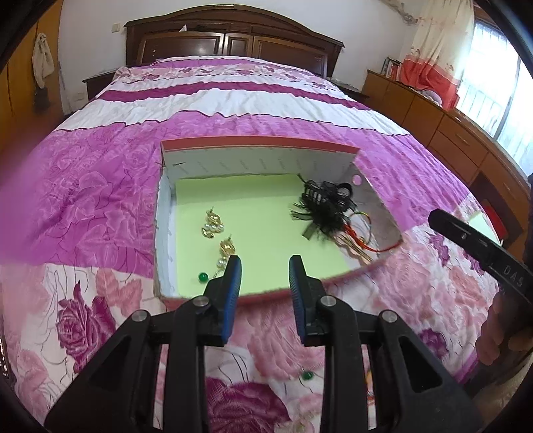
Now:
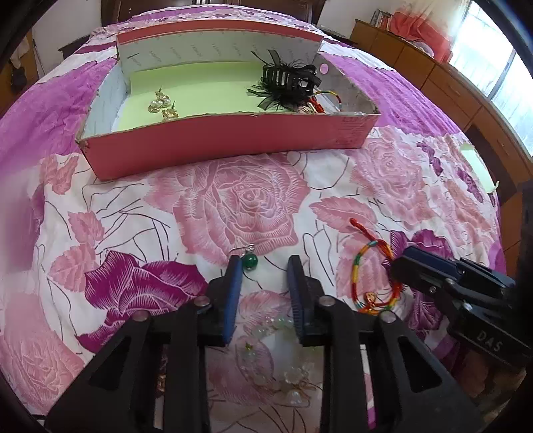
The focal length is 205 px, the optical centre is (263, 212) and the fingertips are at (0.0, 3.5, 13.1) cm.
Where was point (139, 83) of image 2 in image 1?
[185, 191]
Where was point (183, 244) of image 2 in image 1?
[257, 370]
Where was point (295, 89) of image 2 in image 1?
[334, 217]
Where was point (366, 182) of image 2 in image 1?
[384, 305]
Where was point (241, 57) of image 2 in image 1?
[284, 170]
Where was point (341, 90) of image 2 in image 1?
[371, 206]
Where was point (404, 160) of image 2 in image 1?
[416, 266]
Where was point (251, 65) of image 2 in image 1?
[293, 177]
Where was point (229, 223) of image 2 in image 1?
[289, 353]
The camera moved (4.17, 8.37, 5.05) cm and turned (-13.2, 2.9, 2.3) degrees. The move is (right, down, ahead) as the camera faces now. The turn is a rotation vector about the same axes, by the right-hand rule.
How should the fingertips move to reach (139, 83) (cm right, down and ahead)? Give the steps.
In image 1: (185, 191)
Lens distortion: too large to triangulate
Depth: about 18.5 cm
Right of the camera: about -15.8 cm
Down from the camera: about -16.5 cm
Offset = (right, down, depth) - fingertips = (-15.8, -16.5, 18.5) - (0.0, 3.5, 13.1) = (-15.8, -20.0, 5.4) cm
Would closing now pinch that exact spot? no
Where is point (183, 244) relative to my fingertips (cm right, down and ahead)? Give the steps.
In image 1: (257, 370)
Lens distortion: too large to triangulate
Depth: about 11.7 cm
Right of the camera: about -4.9 cm
Down from the camera: about 2.0 cm
Offset = (right, down, depth) - fingertips = (-4.9, 2.0, 11.7) - (0.0, 3.5, 13.1) = (-4.9, -1.5, -1.4) cm
Would closing now pinch that exact spot? maybe
